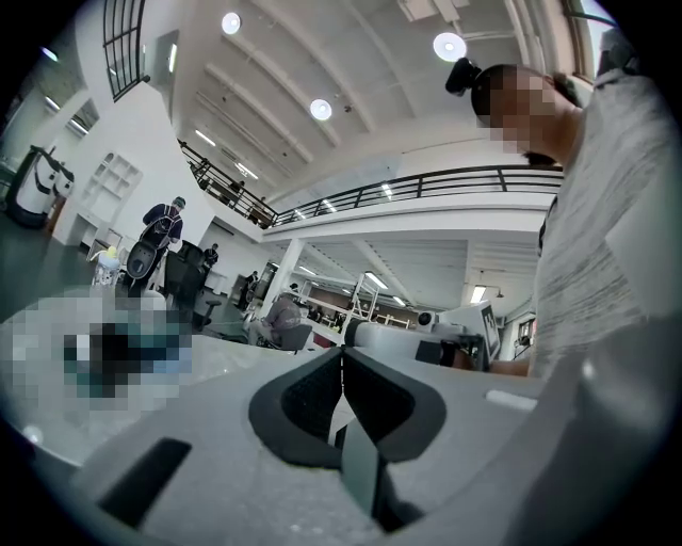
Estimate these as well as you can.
* **the spot at (281, 290) depth value:** 354 centimetres
* **nearer item, the spot at (456, 204) vs the spot at (388, 143):** the spot at (456, 204)
* **farther from camera (the spot at (354, 221) vs the spot at (294, 238)):** the spot at (294, 238)
* **farther object (the spot at (359, 146) | the spot at (399, 138)):** the spot at (359, 146)
* **d(the spot at (399, 138), the spot at (456, 204)):** 294 centimetres
